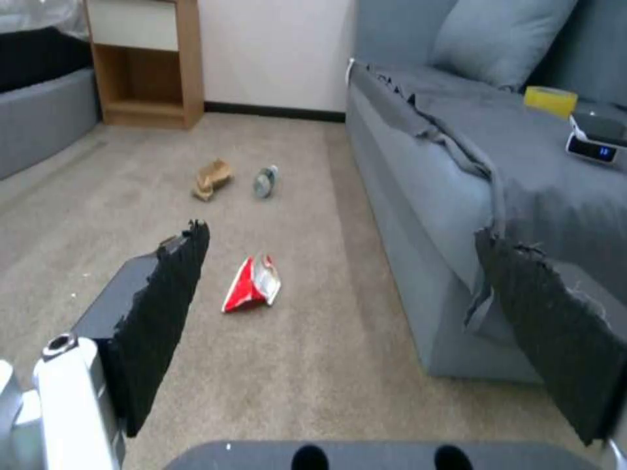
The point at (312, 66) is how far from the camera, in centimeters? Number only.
179.1
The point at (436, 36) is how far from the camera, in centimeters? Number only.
155.2
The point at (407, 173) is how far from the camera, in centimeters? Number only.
66.5
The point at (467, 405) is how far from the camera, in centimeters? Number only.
56.8
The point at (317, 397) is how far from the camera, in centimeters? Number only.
55.6
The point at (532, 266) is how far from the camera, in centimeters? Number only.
9.6
